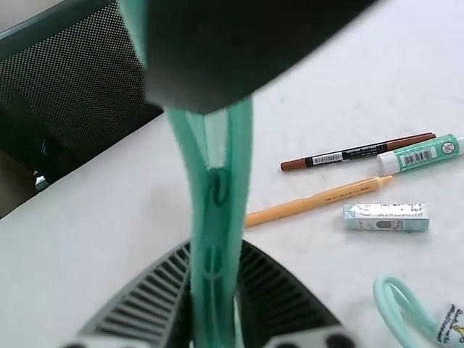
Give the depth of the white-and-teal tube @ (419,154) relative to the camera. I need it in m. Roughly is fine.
0.27 meters
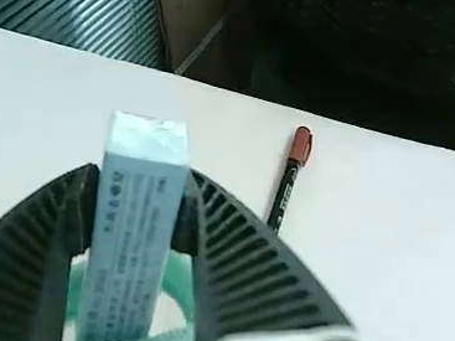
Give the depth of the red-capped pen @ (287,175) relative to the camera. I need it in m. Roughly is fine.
0.42 meters
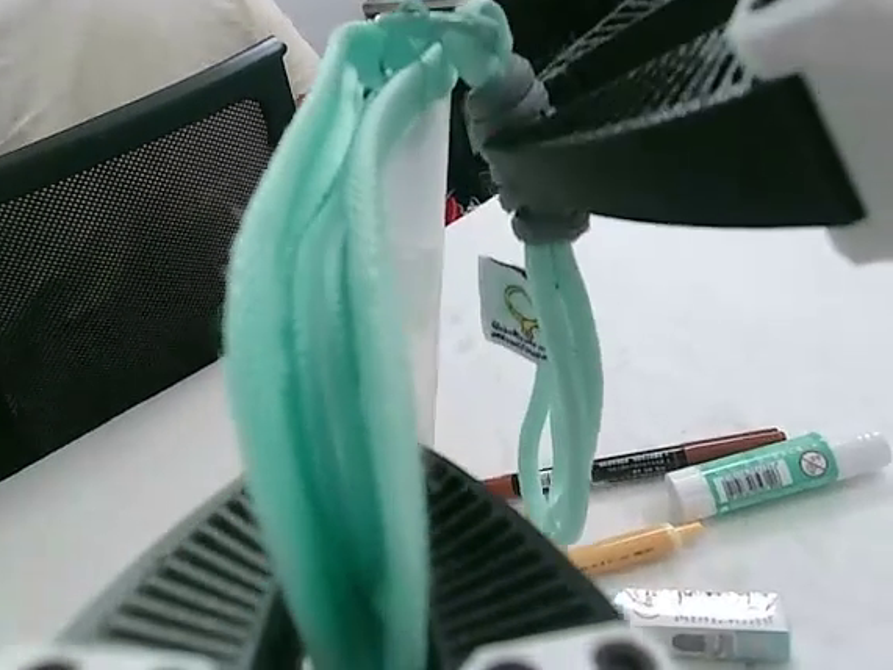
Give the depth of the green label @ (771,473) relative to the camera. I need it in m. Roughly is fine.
0.27 meters
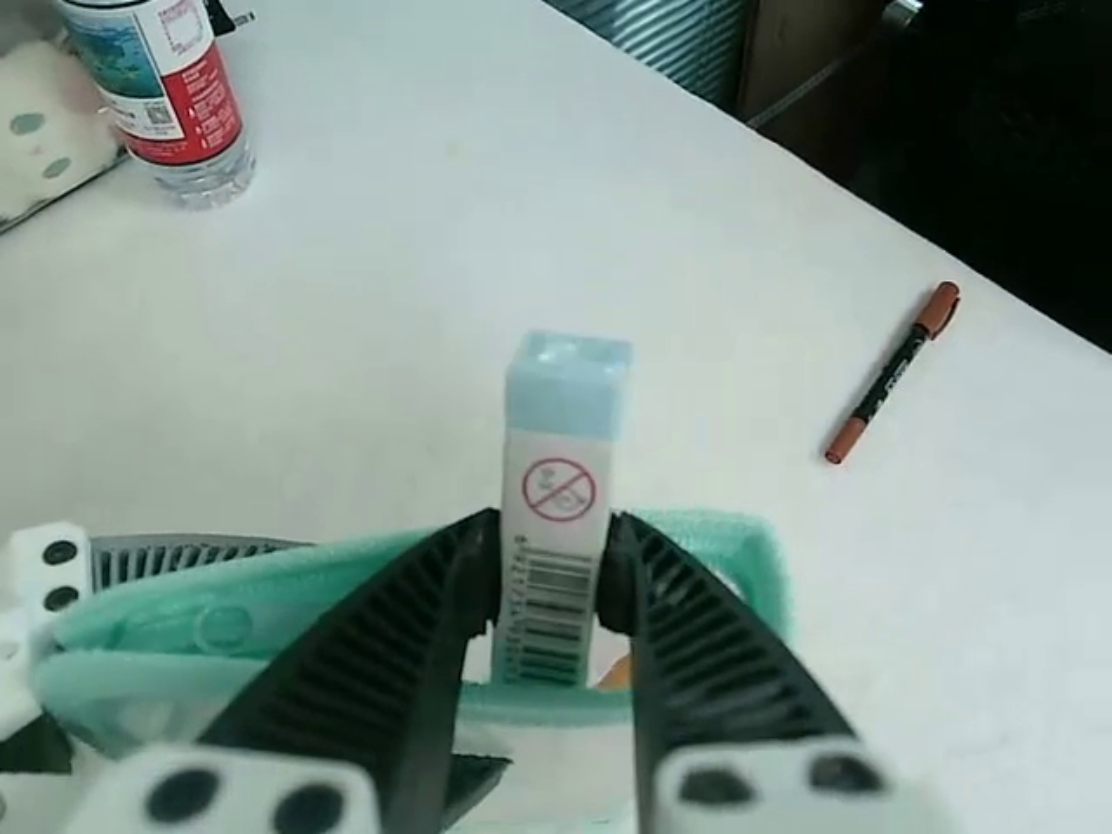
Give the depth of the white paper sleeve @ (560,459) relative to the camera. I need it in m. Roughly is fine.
0.12 meters
